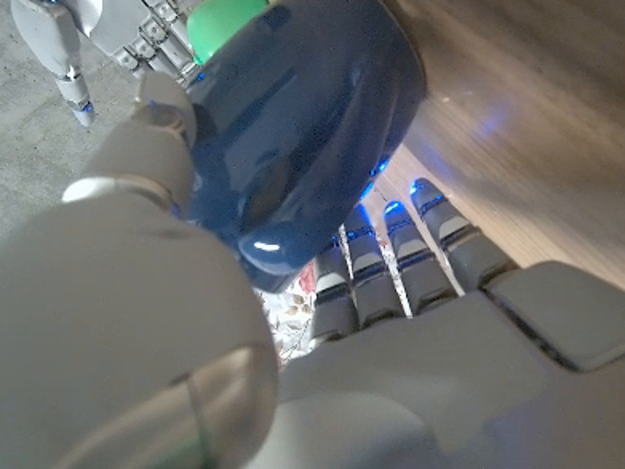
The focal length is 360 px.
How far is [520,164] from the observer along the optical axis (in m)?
0.122

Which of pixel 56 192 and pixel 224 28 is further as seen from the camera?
pixel 56 192

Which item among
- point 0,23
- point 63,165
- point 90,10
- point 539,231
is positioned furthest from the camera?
point 63,165

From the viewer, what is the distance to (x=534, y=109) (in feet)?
0.328

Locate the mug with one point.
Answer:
(309, 106)

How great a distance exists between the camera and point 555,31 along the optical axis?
7.8cm

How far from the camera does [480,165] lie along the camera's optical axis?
5.94 inches

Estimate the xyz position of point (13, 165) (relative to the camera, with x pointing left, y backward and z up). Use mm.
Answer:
(655, -929, 142)

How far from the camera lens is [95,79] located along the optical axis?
88.3cm

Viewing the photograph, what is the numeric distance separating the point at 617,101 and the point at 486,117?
52mm

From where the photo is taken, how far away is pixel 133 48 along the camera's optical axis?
39.8 centimetres

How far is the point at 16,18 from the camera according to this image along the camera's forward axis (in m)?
0.354

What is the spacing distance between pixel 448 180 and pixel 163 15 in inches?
13.30

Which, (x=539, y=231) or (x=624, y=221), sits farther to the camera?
(x=539, y=231)

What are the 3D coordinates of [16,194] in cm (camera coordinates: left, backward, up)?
(68.4, -97.9, 8.7)

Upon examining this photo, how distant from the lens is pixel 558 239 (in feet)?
0.421

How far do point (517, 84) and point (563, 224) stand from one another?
0.054m

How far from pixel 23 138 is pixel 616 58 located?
1.086 m
